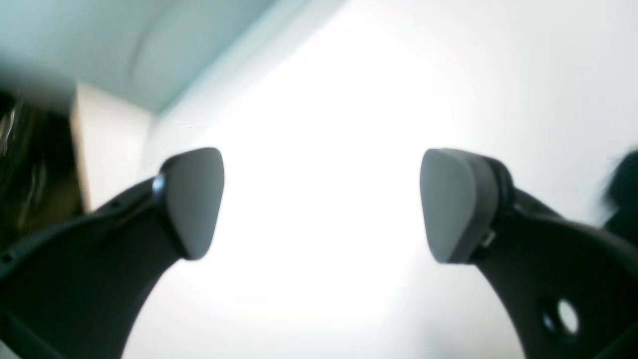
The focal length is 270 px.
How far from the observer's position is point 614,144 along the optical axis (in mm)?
204

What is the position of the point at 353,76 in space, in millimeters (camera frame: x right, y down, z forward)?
(37, -136, 346)

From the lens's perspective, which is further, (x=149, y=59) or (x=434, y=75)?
(x=149, y=59)

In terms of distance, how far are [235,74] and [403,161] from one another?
35.6 centimetres

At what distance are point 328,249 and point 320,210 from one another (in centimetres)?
4.6

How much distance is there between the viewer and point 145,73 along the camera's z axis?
0.54 meters

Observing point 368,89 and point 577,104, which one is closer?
point 577,104

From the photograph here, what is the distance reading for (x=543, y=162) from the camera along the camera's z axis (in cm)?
22.3

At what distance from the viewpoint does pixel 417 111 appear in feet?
0.94

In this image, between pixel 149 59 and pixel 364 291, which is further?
pixel 149 59

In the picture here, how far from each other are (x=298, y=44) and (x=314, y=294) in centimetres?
35.6

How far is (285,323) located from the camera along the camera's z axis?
0.976 feet

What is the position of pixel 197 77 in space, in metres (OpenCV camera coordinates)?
(-0.260, -0.216, 0.553)

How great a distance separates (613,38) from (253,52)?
0.46m

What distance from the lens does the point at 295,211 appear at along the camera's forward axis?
1.087 feet

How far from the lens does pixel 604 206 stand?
19.8 centimetres

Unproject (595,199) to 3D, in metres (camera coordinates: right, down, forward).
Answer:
(0.205, 0.013, 0.202)

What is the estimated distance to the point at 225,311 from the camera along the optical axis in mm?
345

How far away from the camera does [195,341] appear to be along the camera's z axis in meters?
0.36

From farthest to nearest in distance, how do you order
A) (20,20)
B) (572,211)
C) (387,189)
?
(20,20) > (387,189) > (572,211)

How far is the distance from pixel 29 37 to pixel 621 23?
80.1 cm

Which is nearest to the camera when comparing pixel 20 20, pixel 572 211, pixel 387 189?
pixel 572 211

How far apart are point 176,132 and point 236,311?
0.37m
